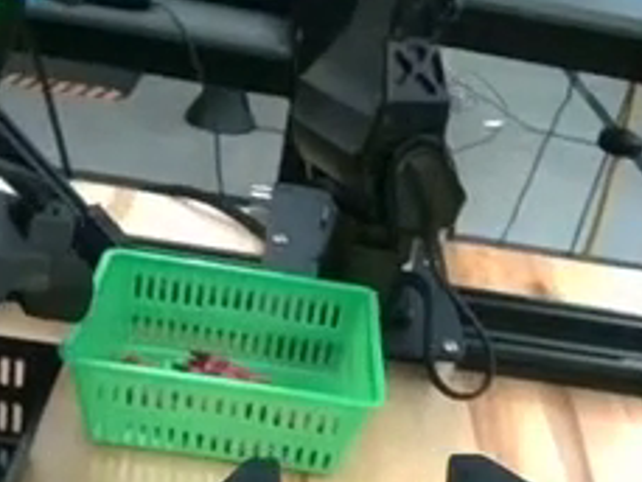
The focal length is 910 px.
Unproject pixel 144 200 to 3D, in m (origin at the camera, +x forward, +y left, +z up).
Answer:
(0.697, 0.135, 0.030)

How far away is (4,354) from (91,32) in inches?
23.25

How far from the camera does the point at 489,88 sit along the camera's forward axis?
12.720ft

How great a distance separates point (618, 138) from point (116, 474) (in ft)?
3.286

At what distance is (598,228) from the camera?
1.336 m

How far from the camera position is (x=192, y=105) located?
3340mm

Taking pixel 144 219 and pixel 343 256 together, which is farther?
pixel 144 219

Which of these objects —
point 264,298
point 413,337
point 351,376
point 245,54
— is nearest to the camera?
point 351,376

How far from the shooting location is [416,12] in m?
0.479

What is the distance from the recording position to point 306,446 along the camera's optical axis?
434mm

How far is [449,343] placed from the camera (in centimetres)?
54.4

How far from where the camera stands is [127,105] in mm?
3361

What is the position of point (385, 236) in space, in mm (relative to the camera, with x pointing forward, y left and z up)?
(531, -37, 1)

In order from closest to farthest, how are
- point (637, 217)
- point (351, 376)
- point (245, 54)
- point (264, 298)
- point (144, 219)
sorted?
point (351, 376) → point (264, 298) → point (144, 219) → point (245, 54) → point (637, 217)

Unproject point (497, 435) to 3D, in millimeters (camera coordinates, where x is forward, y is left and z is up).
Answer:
(505, -99, -110)

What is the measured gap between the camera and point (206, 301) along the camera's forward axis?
1.696 ft

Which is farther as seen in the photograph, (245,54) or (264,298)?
(245,54)

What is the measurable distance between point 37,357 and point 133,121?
288.5cm

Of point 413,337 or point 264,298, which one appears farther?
point 413,337

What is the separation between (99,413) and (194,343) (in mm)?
103

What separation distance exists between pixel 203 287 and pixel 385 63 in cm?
15.8

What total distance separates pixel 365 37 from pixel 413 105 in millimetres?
42

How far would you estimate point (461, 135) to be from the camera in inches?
136.42
